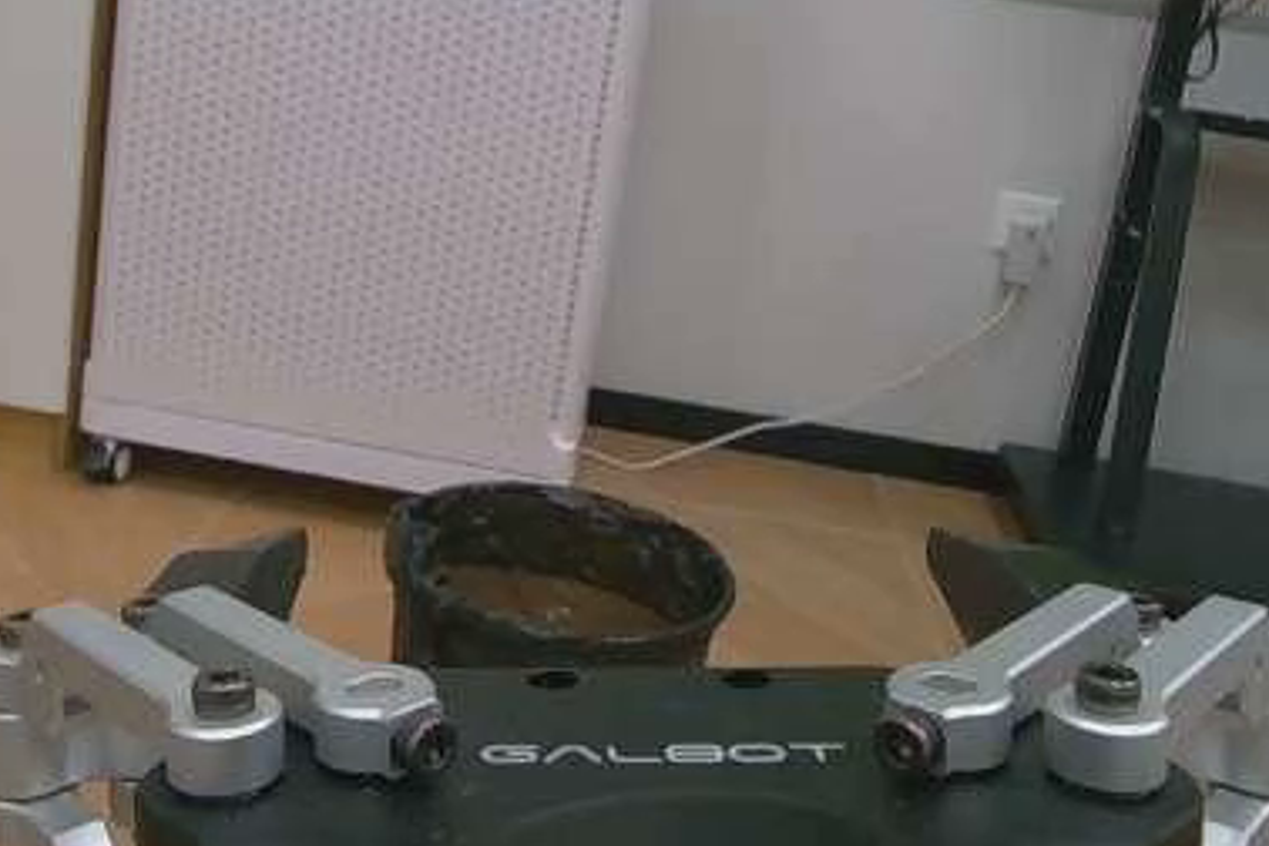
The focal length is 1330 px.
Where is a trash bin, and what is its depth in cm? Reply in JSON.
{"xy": [555, 579], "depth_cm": 100.6}
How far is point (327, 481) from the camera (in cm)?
160.6
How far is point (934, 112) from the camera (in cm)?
182.0
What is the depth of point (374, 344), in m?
1.45
